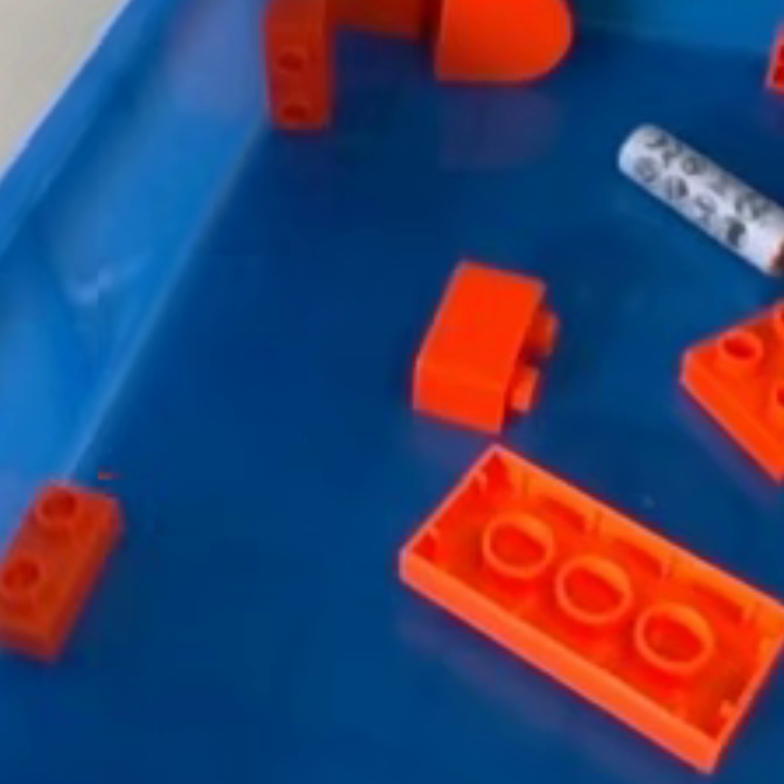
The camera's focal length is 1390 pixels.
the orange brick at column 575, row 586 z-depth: 23 centimeters.
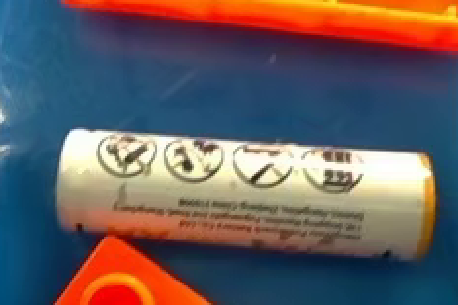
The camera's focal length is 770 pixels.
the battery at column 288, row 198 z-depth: 10 centimeters.
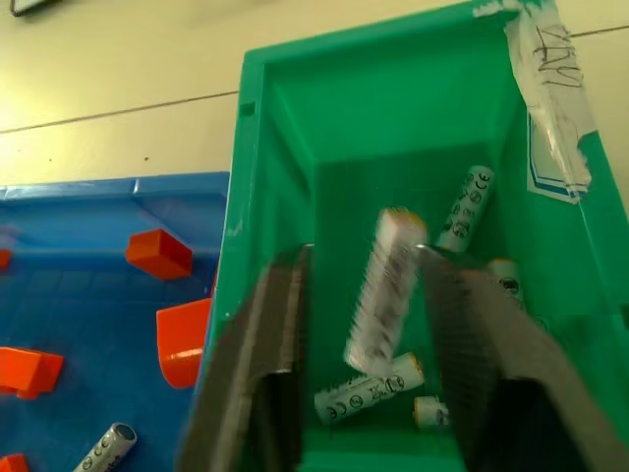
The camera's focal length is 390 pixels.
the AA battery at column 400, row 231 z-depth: 11 centimeters.
